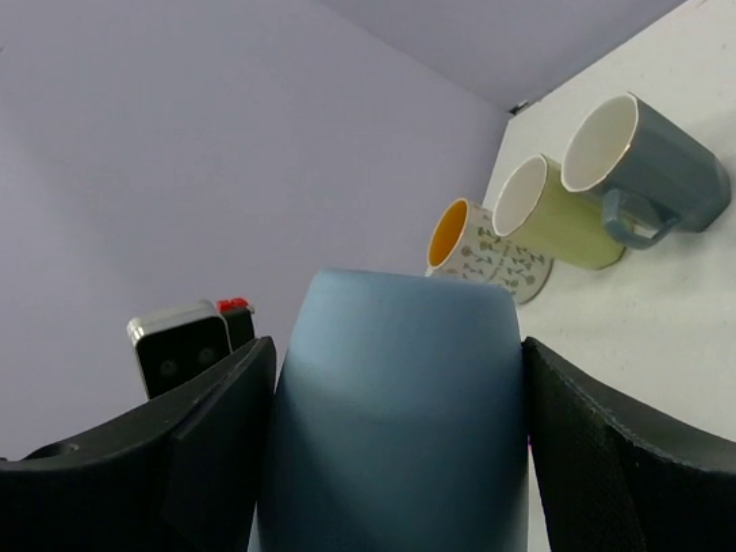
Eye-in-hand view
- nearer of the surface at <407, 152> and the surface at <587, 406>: the surface at <587, 406>
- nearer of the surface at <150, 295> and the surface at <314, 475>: the surface at <314, 475>
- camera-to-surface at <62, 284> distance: 694mm
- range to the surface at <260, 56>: 797mm
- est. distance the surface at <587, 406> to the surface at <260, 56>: 807mm
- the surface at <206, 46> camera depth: 773mm
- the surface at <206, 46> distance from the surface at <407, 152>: 332mm
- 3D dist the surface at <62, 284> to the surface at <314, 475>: 696mm
